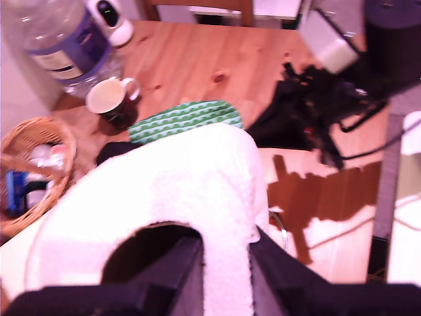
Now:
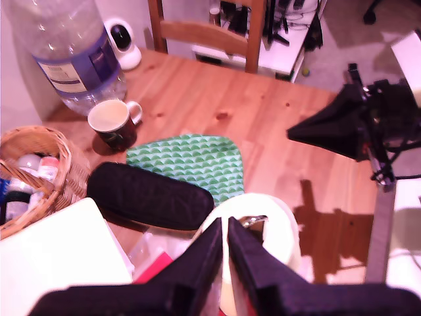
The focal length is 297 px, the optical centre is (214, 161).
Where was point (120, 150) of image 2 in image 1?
[124, 128]
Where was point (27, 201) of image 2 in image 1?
[44, 189]
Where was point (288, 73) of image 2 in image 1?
[293, 17]
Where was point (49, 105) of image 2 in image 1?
[53, 93]
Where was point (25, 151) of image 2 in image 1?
[36, 142]
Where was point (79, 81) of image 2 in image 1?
[73, 66]
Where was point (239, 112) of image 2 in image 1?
[237, 71]
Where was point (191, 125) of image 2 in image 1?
[189, 92]
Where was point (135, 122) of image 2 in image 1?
[133, 98]
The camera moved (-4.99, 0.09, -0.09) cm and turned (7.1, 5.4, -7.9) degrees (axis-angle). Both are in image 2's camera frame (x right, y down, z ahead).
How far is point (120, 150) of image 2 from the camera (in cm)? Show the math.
Match in image 1: (124, 128)
Lens distortion: small
With the camera's turn undone = (124, 128) rotated by (-7.1, -5.4, 7.9) degrees = (97, 150)
Parallax in x = 97 - 120 = -23 px
Pixels from centre = 97 - 214 = -117 px
Depth = (focal length · move right - pixels from centre · move ahead) / parallax = (297 · (-4.99) - (-117) · (-0.09)) / (-23) = (-1482.03 - 10.53) / (-23) = -1492.56 / (-23) = 64.9 cm
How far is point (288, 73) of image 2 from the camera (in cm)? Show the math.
Match in image 1: (293, 17)
Lens distortion: small
With the camera's turn undone = (293, 17) rotated by (-7.1, -5.4, 7.9) degrees = (276, 72)
Parallax in x = 276 - 288 = -12 px
Pixels from centre = 276 - 214 = 62 px
Depth = (focal length · move right - pixels from centre · move ahead) / parallax = (297 · (-4.99) - 62 · (-0.09)) / (-12) = (-1482.03 - (-5.58)) / (-12) = -1476.45 / (-12) = 123.0 cm
